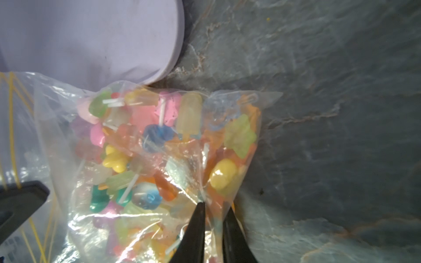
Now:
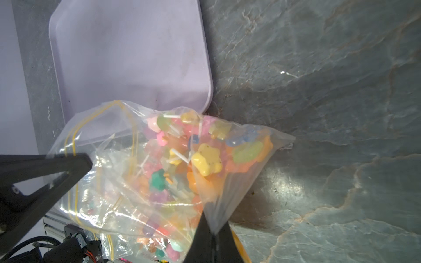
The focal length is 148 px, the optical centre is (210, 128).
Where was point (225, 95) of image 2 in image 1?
[208, 29]
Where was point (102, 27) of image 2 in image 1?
out of view
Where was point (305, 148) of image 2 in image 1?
[366, 113]
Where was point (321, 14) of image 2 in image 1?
out of view
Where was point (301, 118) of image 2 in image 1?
[364, 50]
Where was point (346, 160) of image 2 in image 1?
out of view
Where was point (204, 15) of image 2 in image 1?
out of view
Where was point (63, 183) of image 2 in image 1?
moved
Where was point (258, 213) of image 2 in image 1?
[270, 221]
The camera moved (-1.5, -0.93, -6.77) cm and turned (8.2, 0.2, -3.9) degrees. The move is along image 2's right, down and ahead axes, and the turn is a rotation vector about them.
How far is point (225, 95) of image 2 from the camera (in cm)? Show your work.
In image 1: (208, 29)
Lens distortion: small, but non-square pixels can throw off triangulation
Depth: about 16.4 cm
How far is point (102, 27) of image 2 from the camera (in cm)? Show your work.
In image 1: out of view, so can't triangulate
Depth: about 25.6 cm
